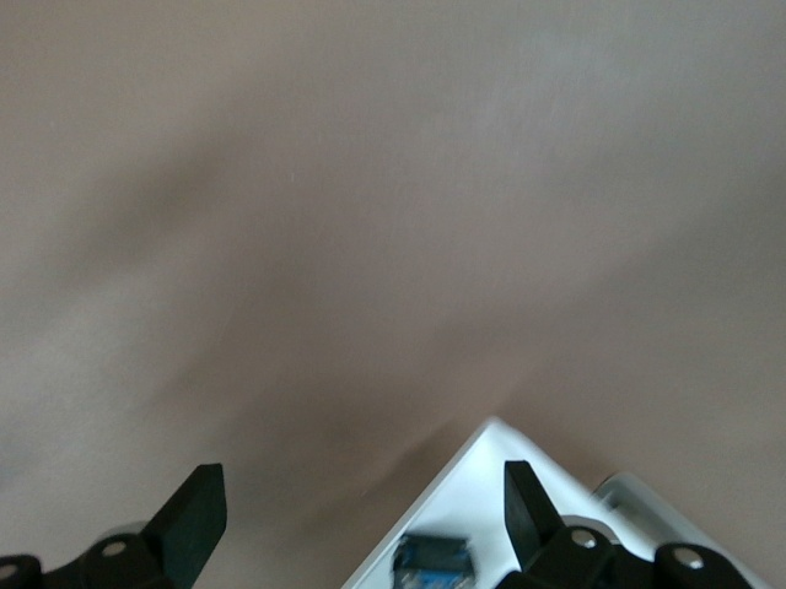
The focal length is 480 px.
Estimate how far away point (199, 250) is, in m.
0.297
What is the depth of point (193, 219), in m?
0.295
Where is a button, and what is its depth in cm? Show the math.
Position in the image: (434, 557)
Endpoints: (393, 561), (472, 561)
Size in pixels = 472 − 393 = 79 px
Physical size ≈ 3.6 cm
Distance = focal length × physical size / size in pixels = 480 × 3.6 / 79 = 21.9 cm
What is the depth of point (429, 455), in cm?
30.3
